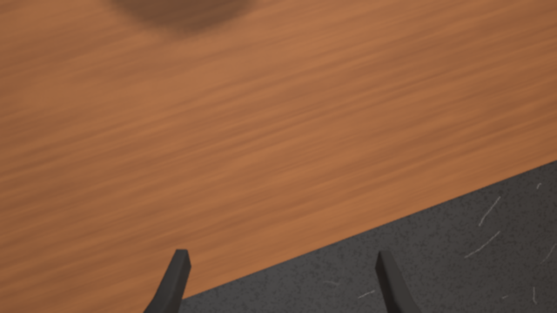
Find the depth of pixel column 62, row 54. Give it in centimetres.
14.3 cm
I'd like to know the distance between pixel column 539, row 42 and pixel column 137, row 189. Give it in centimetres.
22.8 cm
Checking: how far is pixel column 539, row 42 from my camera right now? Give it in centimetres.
17.8 cm
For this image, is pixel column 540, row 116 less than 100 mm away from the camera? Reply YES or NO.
NO
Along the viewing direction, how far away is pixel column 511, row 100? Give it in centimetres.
18.6 cm
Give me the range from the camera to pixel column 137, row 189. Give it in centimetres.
16.6 cm
